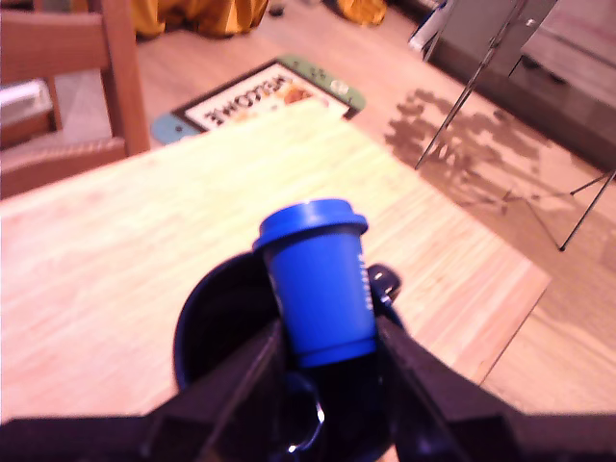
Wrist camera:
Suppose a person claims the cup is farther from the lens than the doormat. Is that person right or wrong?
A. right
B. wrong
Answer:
B
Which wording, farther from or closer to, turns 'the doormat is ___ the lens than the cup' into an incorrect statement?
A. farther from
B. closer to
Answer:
B
